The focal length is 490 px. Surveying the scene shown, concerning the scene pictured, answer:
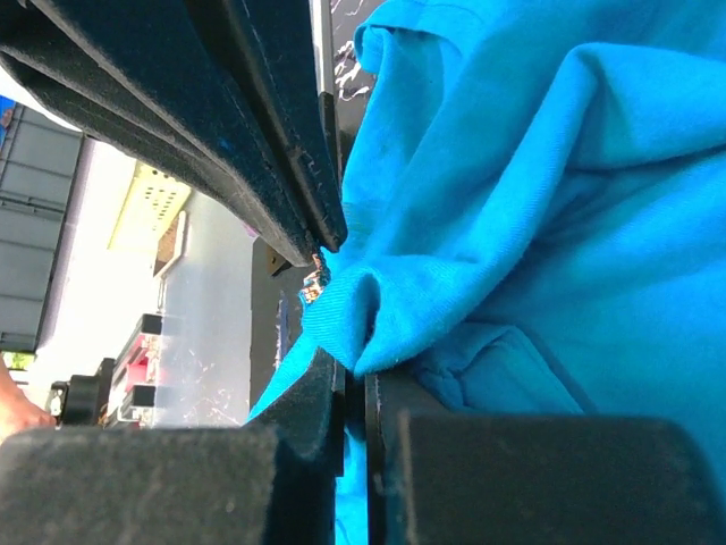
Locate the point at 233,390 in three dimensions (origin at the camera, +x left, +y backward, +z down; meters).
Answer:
(0.108, -0.410, 0.098)

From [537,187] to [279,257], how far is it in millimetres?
274

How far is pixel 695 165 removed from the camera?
120mm

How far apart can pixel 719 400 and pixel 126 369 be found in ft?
2.787

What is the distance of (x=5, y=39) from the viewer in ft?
0.302

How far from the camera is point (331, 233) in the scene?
0.404ft

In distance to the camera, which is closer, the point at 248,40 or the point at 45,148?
the point at 248,40

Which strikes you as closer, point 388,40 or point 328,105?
point 388,40

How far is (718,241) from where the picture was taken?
0.113m

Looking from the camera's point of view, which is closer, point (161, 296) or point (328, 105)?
point (328, 105)

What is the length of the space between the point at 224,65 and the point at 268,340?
295mm

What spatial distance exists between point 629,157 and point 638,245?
0.074ft

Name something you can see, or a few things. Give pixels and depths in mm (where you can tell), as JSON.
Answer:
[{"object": "small gold brooch", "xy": [313, 287]}, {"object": "garment", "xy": [623, 227], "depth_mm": 129}]

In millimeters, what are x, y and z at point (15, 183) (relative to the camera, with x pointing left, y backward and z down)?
(1465, -2065, -375)

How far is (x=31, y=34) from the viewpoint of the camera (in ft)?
0.307

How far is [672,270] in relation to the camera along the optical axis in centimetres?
12.1

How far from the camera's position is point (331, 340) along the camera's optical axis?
0.353 feet

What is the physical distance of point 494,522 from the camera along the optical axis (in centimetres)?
2.9
